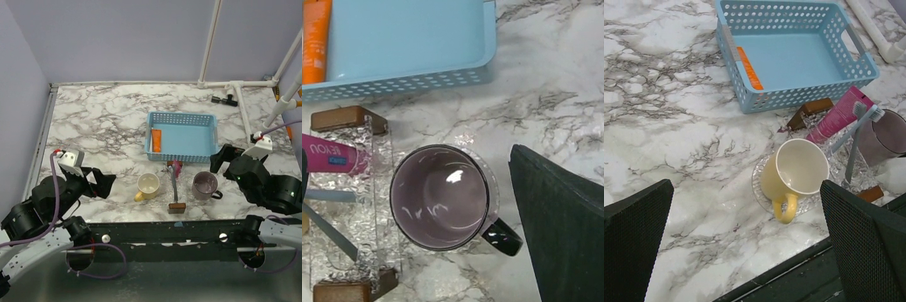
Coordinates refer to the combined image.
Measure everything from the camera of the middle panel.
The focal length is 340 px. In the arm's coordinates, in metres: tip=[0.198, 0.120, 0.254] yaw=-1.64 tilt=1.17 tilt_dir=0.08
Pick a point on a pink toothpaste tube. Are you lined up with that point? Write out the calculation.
Pink toothpaste tube: pixel (315, 152)
Going straight down, the gripper lands at: (492, 186)
Gap right in the picture ≈ -0.136 m
Gap up in the picture ≈ 0.027 m
Picture right, in the arm's axes = (cos(yaw), sin(yaw)) = (cos(-1.64), sin(-1.64)) = (-0.069, -0.998)
Picture up, in the arm's axes = (-sin(yaw), cos(yaw)) = (0.998, -0.069)
Move = gap right × picture right + gap up × picture up = -0.136 × (-0.069, -0.998) + 0.027 × (0.998, -0.069) = (0.036, 0.134) m
New position = tip + move = (0.198, 0.120) + (0.036, 0.134) = (0.234, 0.254) m
Distance to move = √(0.036² + 0.134²) = 0.139 m
Lined up (within 0.02 m)? 0.139 ≥ 0.02, so no
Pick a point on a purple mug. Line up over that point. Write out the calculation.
Purple mug: pixel (441, 197)
Going straight down, the gripper lands at: (492, 186)
Gap right in the picture ≈ -0.055 m
Gap up in the picture ≈ -0.011 m
Picture right, in the arm's axes = (cos(yaw), sin(yaw)) = (cos(-1.64), sin(-1.64)) = (-0.069, -0.998)
Picture up, in the arm's axes = (-sin(yaw), cos(yaw)) = (0.998, -0.069)
Move = gap right × picture right + gap up × picture up = -0.055 × (-0.069, -0.998) + (-0.011) × (0.998, -0.069) = (-0.007, 0.056) m
New position = tip + move = (0.198, 0.120) + (-0.007, 0.056) = (0.191, 0.176) m
Distance to move = √((-0.007)² + 0.056²) = 0.056 m
Lined up already (within 0.02 m)? 0.056 ≥ 0.02, so no
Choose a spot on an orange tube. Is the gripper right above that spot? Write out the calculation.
Orange tube: pixel (315, 38)
Going straight down, the gripper lands at: (492, 186)
Gap right in the picture ≈ -0.216 m
Gap up in the picture ≈ 0.197 m
Picture right, in the arm's axes = (cos(yaw), sin(yaw)) = (cos(-1.64), sin(-1.64)) = (-0.069, -0.998)
Picture up, in the arm's axes = (-sin(yaw), cos(yaw)) = (0.998, -0.069)
Move = gap right × picture right + gap up × picture up = -0.216 × (-0.069, -0.998) + 0.197 × (0.998, -0.069) = (0.212, 0.202) m
New position = tip + move = (0.198, 0.120) + (0.212, 0.202) = (0.410, 0.322) m
Distance to move = √(0.212² + 0.202²) = 0.293 m
Lined up (within 0.02 m)? 0.293 ≥ 0.02, so no
